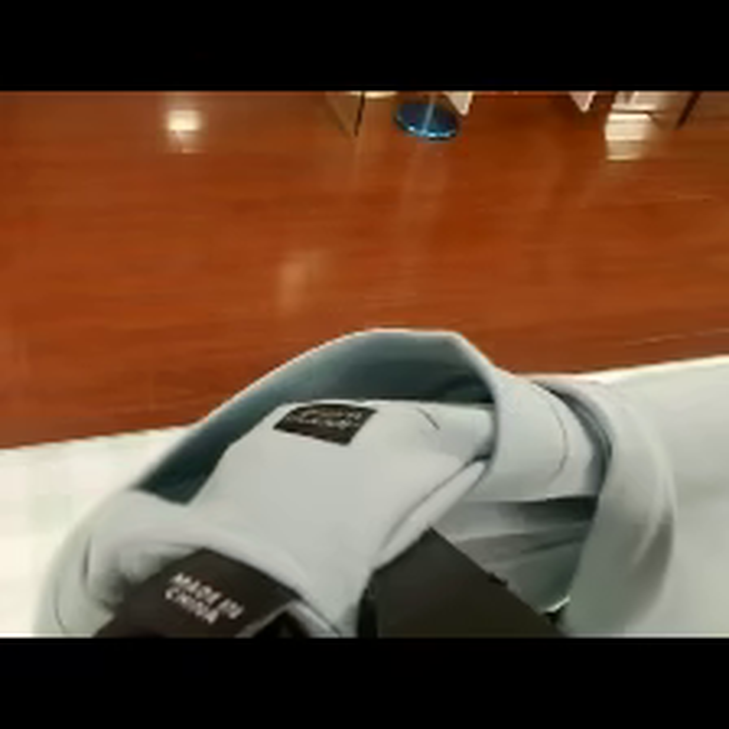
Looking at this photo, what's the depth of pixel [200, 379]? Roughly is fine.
Maybe 1.7 m.
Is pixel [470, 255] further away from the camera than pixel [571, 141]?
no
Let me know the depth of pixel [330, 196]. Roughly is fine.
2.2 m, roughly.
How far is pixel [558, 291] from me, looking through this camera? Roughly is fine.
2.1 m.
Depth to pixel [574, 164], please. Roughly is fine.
2.5 m, roughly.
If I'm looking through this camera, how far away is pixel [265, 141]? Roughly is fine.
Somewhere near 2.3 m.
